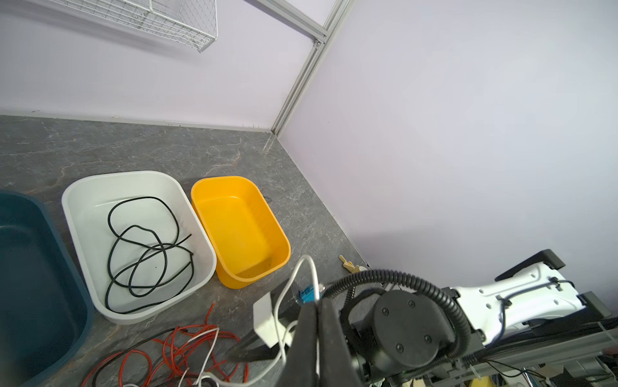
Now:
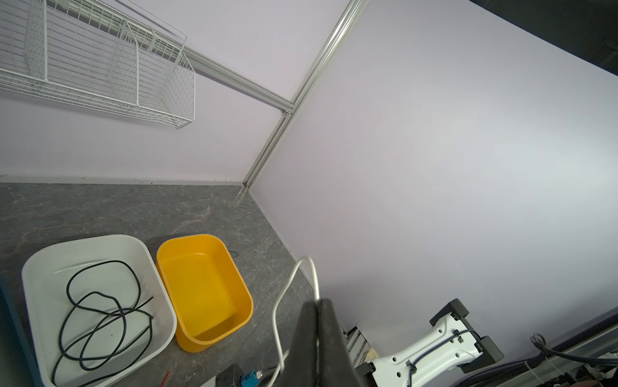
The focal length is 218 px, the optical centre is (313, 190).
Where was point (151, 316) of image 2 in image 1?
[191, 253]
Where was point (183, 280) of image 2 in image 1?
[219, 221]
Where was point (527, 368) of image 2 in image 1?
[601, 328]
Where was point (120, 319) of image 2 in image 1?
[161, 253]
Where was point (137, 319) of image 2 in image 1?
[178, 254]
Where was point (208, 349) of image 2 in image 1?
[248, 286]
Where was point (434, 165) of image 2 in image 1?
[507, 94]
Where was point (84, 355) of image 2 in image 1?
[132, 283]
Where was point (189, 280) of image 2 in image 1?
[224, 221]
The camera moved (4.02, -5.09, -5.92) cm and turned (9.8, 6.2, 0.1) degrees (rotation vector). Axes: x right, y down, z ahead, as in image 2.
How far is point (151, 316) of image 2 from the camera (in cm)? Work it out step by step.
Same point in image 1: (191, 253)
Lens distortion: small, but non-square pixels can throw off triangulation
Depth ≈ 43.5 cm
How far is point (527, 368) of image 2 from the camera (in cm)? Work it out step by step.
Same point in image 1: (601, 328)
Lens distortion: small, but non-square pixels can throw off triangulation
Depth ≈ 52.3 cm
